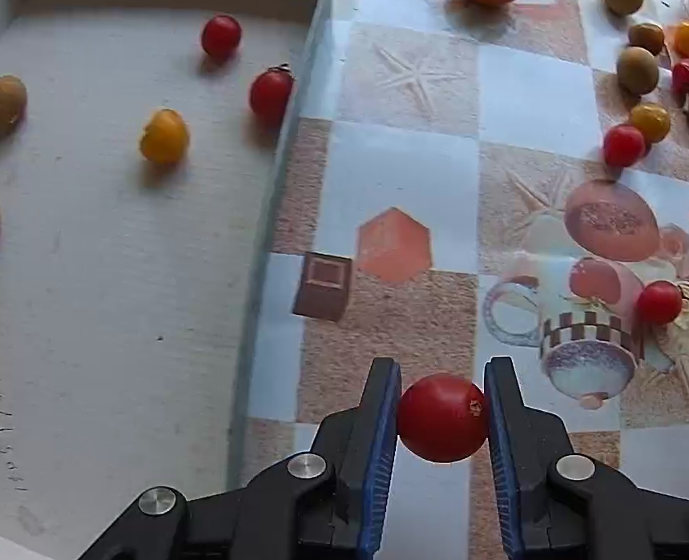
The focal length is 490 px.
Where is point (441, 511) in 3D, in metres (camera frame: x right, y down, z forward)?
(0.033, 0.088, 0.171)

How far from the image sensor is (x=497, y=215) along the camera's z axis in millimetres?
204

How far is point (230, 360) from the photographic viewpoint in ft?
0.59

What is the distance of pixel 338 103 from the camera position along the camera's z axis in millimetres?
216

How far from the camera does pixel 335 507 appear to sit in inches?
3.09

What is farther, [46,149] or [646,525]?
[46,149]

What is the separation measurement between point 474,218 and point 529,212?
26 millimetres

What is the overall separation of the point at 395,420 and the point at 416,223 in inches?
4.35

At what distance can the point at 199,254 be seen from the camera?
0.626ft

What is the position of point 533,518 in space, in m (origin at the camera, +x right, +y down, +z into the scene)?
(0.029, 0.040, 0.070)

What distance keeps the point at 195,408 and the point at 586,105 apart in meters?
0.23

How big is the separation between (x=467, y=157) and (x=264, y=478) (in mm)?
172

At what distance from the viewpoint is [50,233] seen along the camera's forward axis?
0.19 m

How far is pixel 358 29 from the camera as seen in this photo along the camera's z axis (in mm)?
229

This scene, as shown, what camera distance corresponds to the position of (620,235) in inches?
8.00

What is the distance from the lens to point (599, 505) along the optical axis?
0.213 ft

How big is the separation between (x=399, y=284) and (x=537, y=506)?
128mm

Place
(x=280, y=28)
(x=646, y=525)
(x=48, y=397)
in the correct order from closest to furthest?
1. (x=646, y=525)
2. (x=48, y=397)
3. (x=280, y=28)

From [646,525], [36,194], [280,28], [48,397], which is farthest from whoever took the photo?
[280,28]

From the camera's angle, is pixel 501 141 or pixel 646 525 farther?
pixel 501 141

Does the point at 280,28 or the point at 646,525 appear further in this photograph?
the point at 280,28

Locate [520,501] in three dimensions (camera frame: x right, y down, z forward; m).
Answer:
(0.027, 0.038, 0.073)

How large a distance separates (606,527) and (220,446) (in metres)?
0.14
